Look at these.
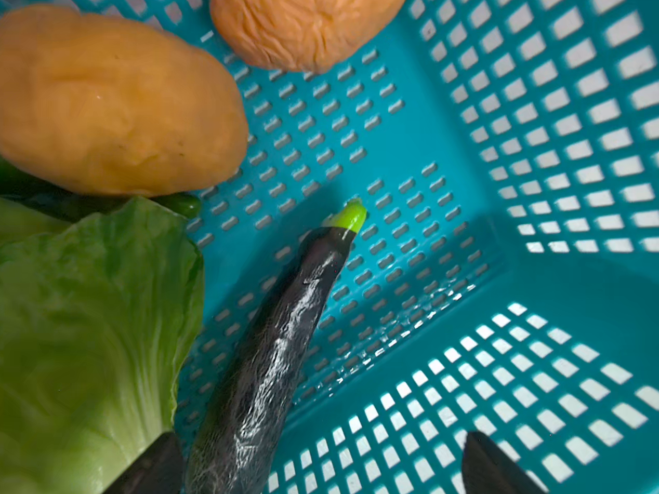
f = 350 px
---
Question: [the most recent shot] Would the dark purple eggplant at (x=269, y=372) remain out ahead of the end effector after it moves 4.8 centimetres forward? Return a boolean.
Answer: True

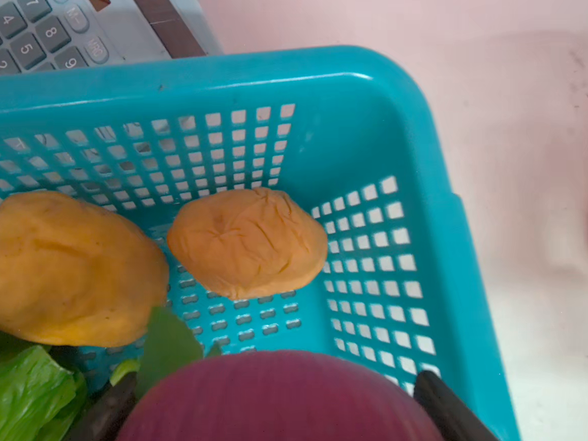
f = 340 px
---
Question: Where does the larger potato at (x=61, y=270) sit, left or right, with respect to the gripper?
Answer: Left.

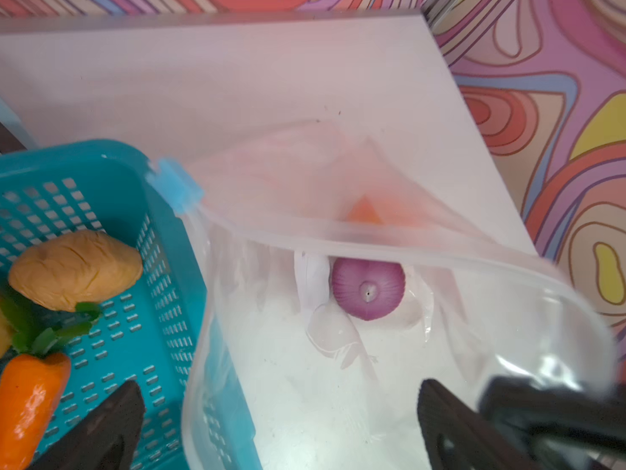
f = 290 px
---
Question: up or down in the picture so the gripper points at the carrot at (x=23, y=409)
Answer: Down.

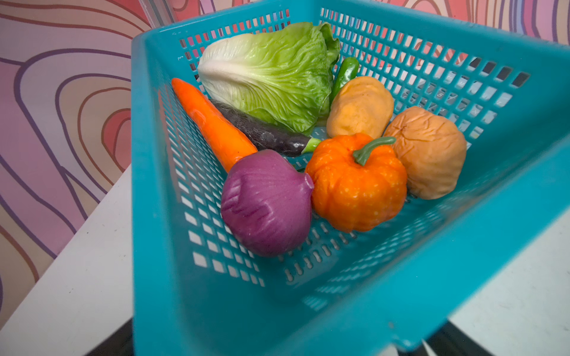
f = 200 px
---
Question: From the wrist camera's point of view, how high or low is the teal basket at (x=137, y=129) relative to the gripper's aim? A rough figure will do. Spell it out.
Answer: Up six centimetres.

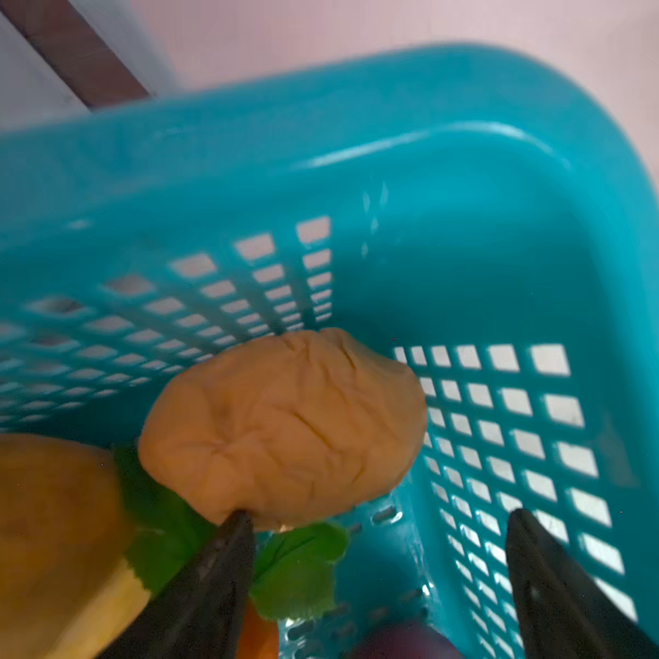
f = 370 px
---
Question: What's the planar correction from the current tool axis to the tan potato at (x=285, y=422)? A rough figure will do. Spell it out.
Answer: Left two centimetres, then up three centimetres.

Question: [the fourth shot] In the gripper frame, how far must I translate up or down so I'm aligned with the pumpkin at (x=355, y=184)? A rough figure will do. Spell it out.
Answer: Up two centimetres.

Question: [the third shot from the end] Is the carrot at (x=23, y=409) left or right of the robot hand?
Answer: Left.

